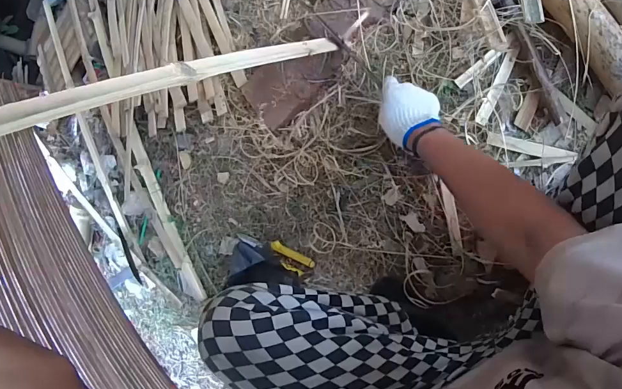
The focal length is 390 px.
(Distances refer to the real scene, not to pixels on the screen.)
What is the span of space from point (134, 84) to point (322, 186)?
0.454 m

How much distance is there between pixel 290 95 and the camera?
0.740 m

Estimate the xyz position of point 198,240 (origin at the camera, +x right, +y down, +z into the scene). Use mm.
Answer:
(-261, 115, 895)

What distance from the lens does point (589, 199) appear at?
307mm

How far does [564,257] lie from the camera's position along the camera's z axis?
10.46 inches

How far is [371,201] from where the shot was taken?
722 mm

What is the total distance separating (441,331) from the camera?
0.693 m

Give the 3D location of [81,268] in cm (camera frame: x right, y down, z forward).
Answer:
(-56.5, 21.0, 85.0)

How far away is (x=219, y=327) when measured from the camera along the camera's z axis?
16.34 inches

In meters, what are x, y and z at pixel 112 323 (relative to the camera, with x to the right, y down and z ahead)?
(-0.463, 0.325, 0.815)

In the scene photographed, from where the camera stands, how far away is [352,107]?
0.712m

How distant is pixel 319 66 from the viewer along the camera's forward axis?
0.714 m

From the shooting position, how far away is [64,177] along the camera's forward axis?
41.78 inches
